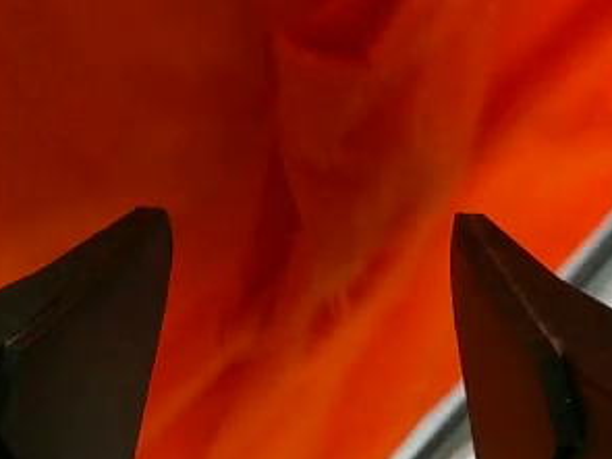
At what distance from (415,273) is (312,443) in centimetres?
7.4

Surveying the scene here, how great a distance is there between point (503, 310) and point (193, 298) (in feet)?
0.352

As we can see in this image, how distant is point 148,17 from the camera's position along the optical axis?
0.482 feet

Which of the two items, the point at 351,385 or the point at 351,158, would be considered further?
the point at 351,385

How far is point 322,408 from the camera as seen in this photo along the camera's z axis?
0.819 ft

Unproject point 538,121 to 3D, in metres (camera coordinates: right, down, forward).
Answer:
(0.056, -0.026, 0.194)

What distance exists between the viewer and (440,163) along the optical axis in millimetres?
189

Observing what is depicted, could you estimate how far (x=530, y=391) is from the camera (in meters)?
0.089

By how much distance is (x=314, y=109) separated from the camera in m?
0.172

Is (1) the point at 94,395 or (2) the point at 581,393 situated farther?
(1) the point at 94,395

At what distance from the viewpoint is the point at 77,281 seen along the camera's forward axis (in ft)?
0.357

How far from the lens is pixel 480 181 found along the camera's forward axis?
0.202 metres

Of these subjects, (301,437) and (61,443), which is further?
(301,437)

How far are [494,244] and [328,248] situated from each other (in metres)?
0.076

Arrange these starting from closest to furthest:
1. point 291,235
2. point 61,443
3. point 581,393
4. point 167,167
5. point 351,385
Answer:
point 581,393 → point 61,443 → point 167,167 → point 291,235 → point 351,385

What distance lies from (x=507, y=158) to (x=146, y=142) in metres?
0.089

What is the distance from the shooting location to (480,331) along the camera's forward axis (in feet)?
0.389

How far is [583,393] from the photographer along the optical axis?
2.78 inches

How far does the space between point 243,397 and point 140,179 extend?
78mm

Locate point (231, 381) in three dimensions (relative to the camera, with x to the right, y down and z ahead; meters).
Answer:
(-0.019, 0.038, 0.216)

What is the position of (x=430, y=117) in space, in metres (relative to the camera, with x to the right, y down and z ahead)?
(0.028, -0.025, 0.180)

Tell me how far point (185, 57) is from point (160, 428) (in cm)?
10.6

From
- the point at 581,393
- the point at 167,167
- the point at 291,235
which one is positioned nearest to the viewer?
the point at 581,393
